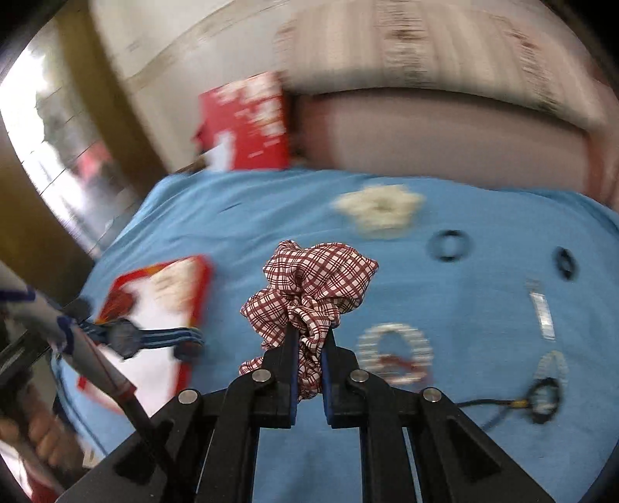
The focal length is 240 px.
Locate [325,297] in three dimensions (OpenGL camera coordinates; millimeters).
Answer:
(9, -15, -117)

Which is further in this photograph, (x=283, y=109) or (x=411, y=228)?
(x=283, y=109)

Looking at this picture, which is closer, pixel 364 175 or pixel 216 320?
pixel 216 320

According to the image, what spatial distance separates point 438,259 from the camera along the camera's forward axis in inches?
10.84

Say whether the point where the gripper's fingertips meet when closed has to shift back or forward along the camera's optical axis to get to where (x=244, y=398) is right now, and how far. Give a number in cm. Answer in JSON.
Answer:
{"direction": "back", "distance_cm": 6.5}

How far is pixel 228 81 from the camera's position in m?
0.646

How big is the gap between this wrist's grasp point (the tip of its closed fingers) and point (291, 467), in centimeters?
16.5

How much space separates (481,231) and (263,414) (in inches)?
14.59

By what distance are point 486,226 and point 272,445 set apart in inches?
16.18

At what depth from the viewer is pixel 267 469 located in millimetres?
172

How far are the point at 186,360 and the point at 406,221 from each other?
35.2 centimetres

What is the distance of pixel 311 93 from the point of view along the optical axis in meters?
0.406

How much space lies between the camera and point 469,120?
1.005 feet

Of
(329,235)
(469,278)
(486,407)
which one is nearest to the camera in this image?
(486,407)

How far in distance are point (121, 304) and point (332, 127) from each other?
1.804 ft

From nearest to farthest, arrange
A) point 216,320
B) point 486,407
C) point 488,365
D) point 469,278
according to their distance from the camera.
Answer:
point 486,407 < point 488,365 < point 469,278 < point 216,320

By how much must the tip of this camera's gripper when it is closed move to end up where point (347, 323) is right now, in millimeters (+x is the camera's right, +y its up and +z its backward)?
(45, -27, -129)

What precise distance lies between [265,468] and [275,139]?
0.562m

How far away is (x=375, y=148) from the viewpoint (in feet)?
1.412

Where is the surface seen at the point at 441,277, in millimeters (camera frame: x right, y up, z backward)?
(166, -13, -260)

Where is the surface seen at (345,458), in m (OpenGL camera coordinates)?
(0.037, -0.180, -0.167)

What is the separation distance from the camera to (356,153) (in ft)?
1.492

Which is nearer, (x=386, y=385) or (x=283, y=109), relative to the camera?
(x=386, y=385)

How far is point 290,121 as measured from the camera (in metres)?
0.467

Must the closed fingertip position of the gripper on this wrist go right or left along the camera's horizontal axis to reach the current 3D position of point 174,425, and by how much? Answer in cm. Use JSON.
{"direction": "left", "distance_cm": 3.8}

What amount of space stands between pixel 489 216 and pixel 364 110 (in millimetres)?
310

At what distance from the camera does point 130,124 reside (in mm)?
728
